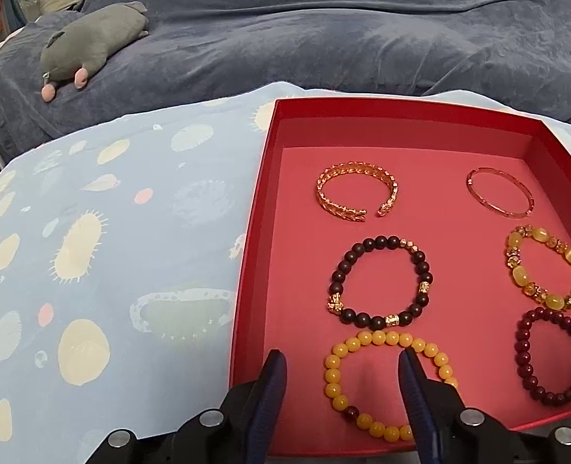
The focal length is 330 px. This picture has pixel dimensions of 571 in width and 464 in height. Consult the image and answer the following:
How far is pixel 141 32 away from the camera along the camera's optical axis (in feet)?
2.981

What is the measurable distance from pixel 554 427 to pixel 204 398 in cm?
19.2

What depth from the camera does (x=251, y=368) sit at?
0.131 m

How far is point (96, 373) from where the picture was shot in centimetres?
16.1

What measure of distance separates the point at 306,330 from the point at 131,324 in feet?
0.360

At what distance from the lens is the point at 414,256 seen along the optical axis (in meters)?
0.185

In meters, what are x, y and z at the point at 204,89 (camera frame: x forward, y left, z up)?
(0.716, 0.203, 0.342)

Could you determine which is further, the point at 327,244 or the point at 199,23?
the point at 199,23

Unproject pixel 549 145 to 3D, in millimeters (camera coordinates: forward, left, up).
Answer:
(207, -223, 85)

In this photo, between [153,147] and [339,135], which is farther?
[153,147]

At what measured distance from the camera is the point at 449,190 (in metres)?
0.227

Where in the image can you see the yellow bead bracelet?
(383, 393)

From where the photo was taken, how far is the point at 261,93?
35.8 cm

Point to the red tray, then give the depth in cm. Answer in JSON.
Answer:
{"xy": [256, 224], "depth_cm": 16.6}

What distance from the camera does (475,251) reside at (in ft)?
0.616

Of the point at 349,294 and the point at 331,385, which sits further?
the point at 349,294

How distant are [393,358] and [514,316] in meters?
0.083

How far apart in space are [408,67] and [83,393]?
0.810 metres

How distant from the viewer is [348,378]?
0.146 meters
